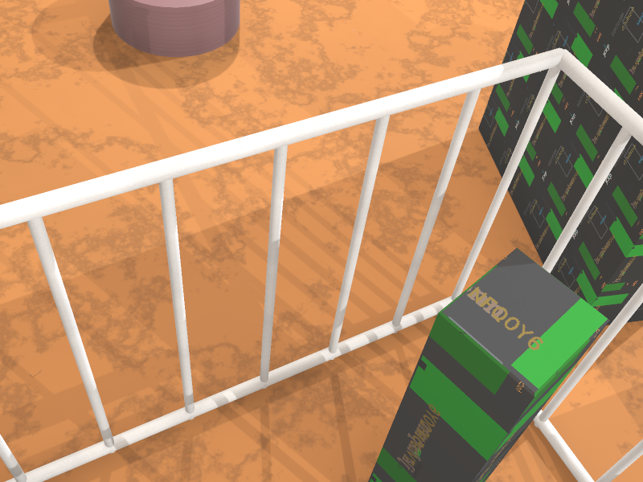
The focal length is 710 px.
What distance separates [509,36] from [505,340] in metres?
0.500

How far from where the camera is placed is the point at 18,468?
35.2 cm

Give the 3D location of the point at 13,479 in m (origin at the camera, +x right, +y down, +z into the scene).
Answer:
(-0.158, 0.123, 0.365)

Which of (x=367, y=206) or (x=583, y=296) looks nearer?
(x=367, y=206)

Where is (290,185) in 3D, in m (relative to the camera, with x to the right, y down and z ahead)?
(-0.023, -0.041, 0.523)

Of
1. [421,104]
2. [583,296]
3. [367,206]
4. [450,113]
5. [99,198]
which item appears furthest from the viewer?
[450,113]

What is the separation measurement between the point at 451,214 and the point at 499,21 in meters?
0.263

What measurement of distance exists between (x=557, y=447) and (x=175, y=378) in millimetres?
224

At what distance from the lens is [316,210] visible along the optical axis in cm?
51.1

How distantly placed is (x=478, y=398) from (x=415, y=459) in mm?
77

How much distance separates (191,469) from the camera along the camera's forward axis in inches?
15.18

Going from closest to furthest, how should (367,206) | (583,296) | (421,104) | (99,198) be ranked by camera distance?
(99,198)
(421,104)
(367,206)
(583,296)

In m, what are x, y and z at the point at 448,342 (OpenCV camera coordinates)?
(0.045, 0.036, 0.249)

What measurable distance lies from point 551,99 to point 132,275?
29.8cm

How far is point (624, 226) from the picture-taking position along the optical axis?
1.327 feet

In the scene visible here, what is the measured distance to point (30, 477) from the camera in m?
0.366

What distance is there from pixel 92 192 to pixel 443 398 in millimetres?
148

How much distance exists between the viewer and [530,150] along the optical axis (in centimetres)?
50.2

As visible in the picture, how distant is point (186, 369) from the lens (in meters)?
0.358

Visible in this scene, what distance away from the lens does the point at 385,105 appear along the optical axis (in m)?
0.278

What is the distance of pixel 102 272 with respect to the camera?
460 mm
